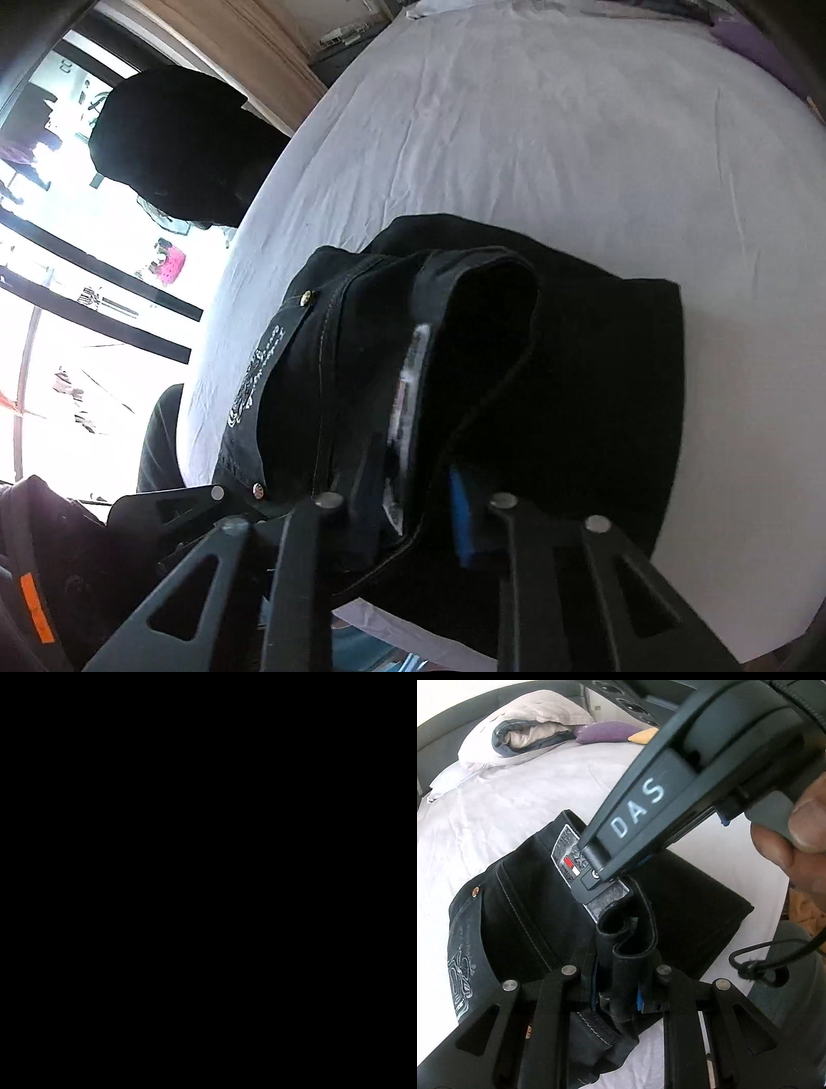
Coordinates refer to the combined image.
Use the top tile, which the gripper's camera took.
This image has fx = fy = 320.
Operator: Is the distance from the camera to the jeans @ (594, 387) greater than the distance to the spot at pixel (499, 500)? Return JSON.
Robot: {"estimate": true}
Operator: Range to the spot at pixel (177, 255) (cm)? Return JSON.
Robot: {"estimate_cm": 185.5}
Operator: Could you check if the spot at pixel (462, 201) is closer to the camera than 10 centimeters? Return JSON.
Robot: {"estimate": false}
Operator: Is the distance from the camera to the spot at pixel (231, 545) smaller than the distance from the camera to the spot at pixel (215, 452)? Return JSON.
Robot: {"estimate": true}
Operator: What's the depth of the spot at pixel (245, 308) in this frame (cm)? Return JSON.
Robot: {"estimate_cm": 35.2}
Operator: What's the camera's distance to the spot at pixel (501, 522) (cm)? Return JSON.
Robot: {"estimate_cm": 7.0}
